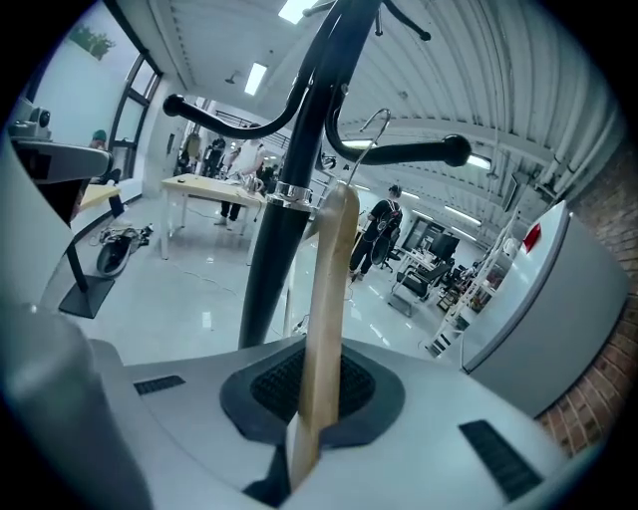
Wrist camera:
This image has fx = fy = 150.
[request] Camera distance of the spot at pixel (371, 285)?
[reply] 272.3 cm.
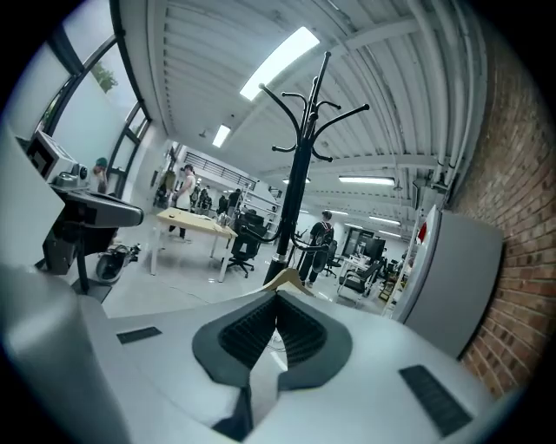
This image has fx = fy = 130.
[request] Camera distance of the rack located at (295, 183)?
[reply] 38.2 cm.
